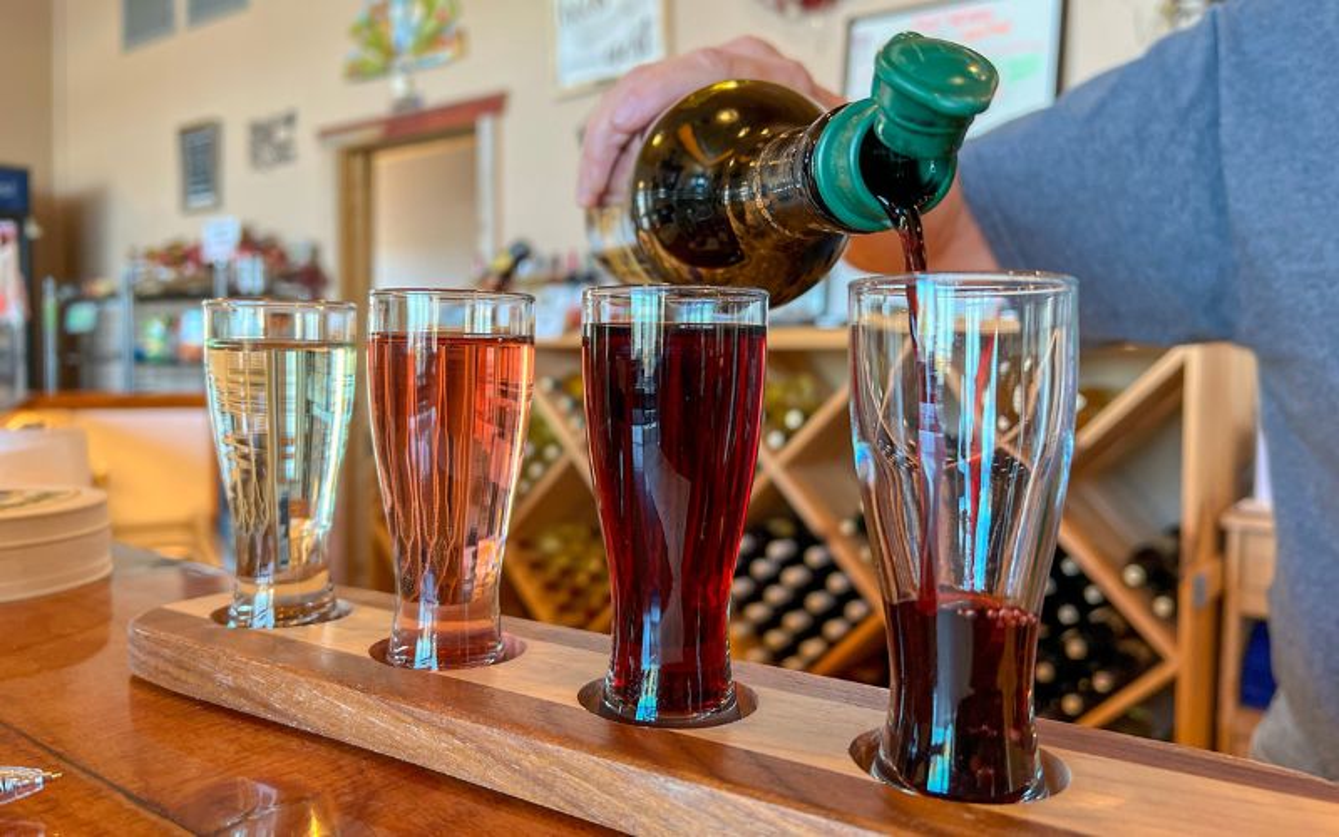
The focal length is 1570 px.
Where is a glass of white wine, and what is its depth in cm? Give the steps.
Position in the image: (278, 447)
Edge pixels: (278, 303), (282, 625)
Span in pixels = √((282 - 278)² + (625 - 303)²) = 322 px
Actual span ≈ 12.7 cm
Distance = focal length × actual span / span in pixels = 1570 × 12.7 / 322 = 61.9 cm
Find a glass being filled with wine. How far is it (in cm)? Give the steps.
Position in the image: (961, 514)
Edge pixels: (961, 278), (961, 795)
Span in pixels = 795 - 278 = 517 px
Actual span ≈ 16.1 cm
Distance = focal length × actual span / span in pixels = 1570 × 16.1 / 517 = 48.9 cm
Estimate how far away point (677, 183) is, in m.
0.61
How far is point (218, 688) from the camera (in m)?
0.58
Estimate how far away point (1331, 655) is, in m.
0.71
